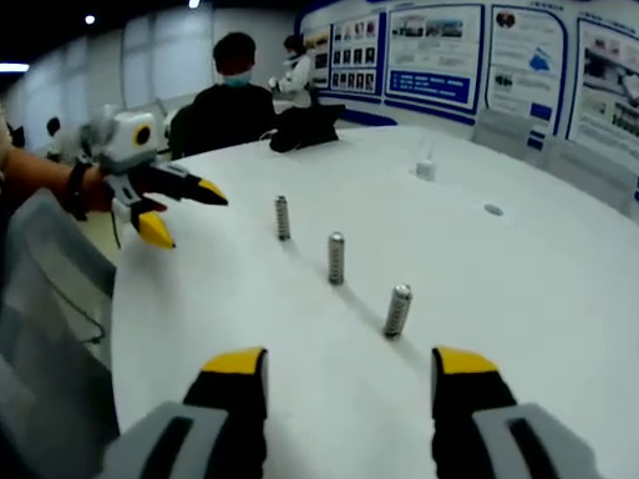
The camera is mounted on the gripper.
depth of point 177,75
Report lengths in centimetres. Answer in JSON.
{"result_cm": 319.5}
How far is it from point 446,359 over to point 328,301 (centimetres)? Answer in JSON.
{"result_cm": 16.9}
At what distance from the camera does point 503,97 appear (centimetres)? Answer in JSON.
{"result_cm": 146.2}
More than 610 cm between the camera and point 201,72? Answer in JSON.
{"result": false}
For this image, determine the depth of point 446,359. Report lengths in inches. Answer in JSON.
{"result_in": 3.4}
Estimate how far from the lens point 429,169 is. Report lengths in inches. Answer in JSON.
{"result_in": 19.1}
